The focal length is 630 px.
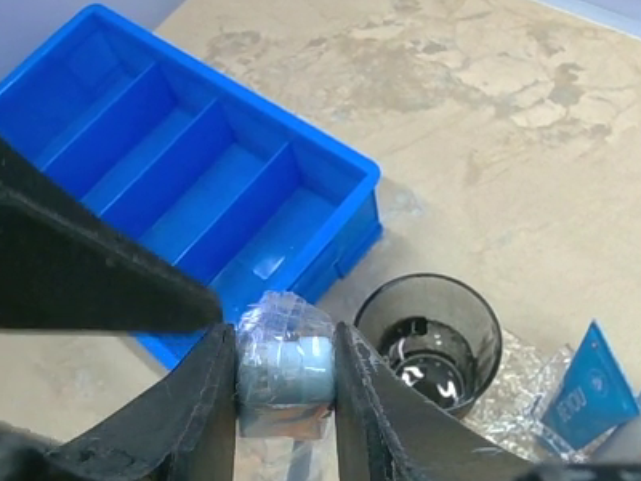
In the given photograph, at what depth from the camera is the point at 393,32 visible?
616mm

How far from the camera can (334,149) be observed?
454mm

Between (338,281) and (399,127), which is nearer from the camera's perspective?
(338,281)

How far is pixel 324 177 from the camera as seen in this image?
49.6 centimetres

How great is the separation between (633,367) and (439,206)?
18.4cm

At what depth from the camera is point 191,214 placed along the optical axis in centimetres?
54.8

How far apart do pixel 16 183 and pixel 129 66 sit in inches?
20.13

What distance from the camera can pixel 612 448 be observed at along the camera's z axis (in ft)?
1.05

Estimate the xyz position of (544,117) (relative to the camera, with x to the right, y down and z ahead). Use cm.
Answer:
(18.7, -10.3, 54.1)

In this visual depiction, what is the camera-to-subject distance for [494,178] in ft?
1.71

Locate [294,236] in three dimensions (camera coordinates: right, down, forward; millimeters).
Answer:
(-22, -3, 521)

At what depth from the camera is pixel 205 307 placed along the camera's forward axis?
0.17 metres

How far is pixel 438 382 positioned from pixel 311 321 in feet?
0.99

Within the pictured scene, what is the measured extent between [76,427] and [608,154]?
0.47 metres

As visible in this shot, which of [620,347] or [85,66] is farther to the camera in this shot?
[85,66]

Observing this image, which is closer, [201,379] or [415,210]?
[201,379]

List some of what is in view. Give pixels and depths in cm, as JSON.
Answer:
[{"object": "table", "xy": [537, 157], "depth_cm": 52.3}, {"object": "bin", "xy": [188, 181], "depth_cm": 55.3}, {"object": "cup", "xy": [427, 331], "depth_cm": 40.9}, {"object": "toothbrush", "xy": [287, 369], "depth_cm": 12.8}]

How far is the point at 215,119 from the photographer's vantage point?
1.766 ft
